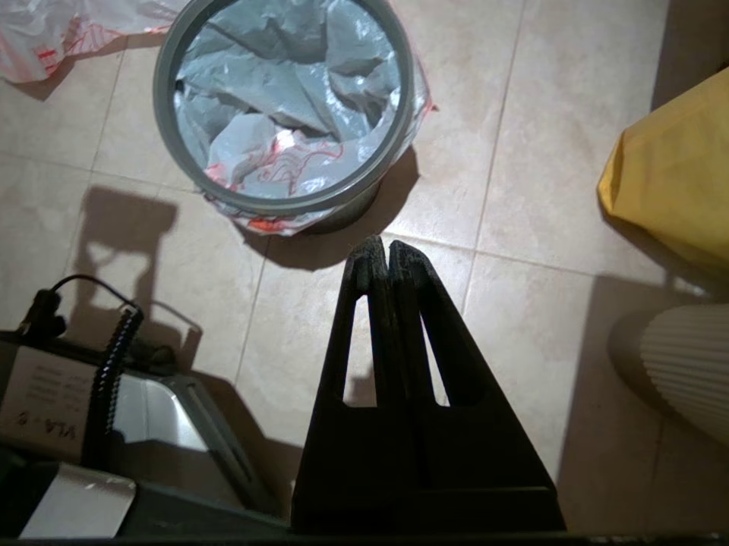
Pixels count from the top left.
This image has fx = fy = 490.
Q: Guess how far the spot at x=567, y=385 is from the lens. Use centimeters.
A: I'd say 70.9 cm.
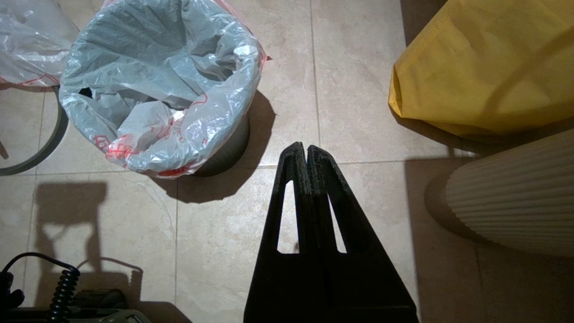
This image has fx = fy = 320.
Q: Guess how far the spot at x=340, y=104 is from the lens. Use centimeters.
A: I'd say 70.1 cm.
